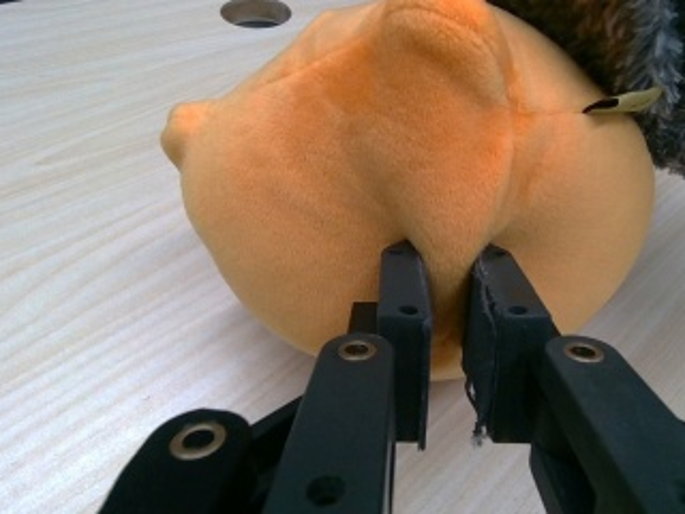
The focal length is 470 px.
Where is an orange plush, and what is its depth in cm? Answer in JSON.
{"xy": [407, 133], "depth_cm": 8.9}
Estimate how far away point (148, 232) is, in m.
0.200
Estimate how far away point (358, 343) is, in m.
0.073
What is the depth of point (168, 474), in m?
0.051
